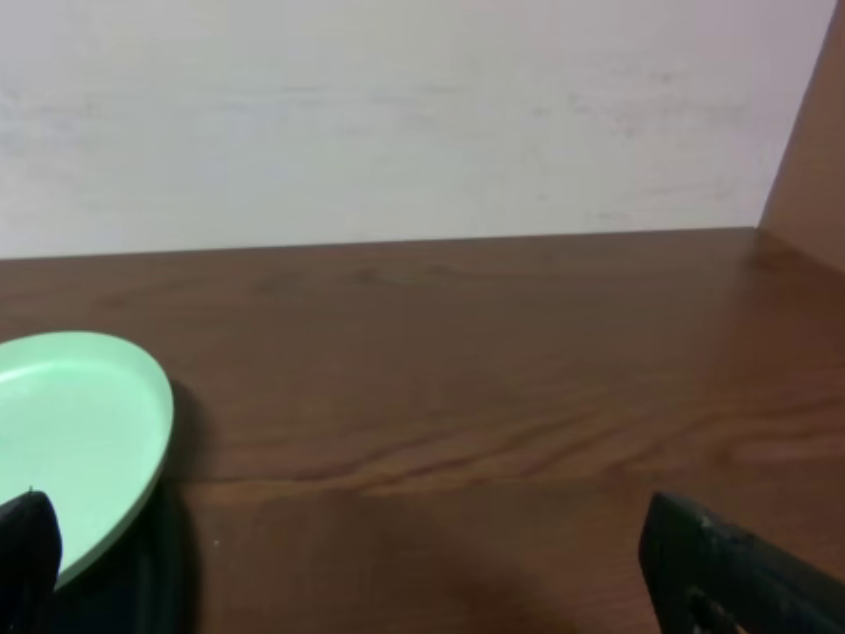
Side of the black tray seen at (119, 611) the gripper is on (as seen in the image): right
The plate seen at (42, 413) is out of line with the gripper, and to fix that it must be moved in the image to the right.
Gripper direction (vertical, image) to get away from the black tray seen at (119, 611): up.
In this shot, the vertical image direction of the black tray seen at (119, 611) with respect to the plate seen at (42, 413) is down.
